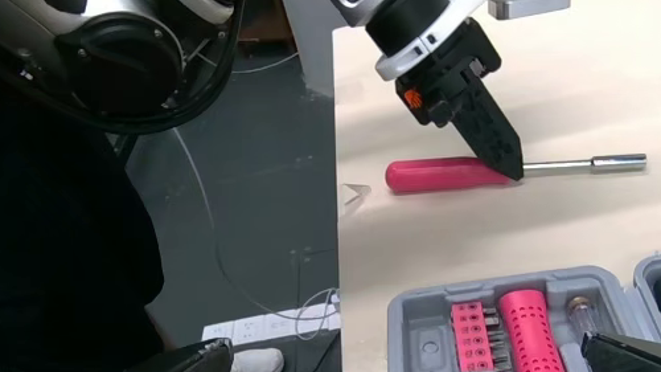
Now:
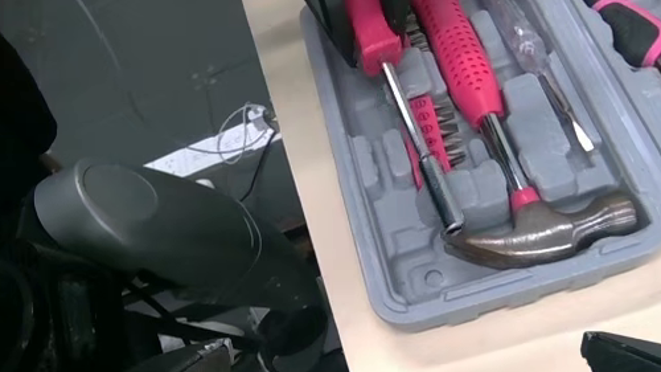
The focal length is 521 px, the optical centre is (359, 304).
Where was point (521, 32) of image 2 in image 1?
out of view
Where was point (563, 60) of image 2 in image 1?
out of view
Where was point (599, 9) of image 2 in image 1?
out of view
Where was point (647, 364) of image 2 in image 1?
on the gripper
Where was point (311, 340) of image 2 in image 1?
out of view
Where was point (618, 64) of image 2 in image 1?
out of view
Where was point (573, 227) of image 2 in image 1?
out of view
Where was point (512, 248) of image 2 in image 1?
out of view
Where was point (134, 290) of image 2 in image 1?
out of view
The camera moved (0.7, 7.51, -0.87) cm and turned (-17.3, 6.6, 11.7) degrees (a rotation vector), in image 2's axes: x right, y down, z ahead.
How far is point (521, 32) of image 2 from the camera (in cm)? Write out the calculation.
Same point in image 1: out of view, so can't triangulate
Estimated depth ≈ 25.5 cm
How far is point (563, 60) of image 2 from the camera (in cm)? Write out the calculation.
Same point in image 1: out of view, so can't triangulate
Estimated depth ≈ 24.8 cm
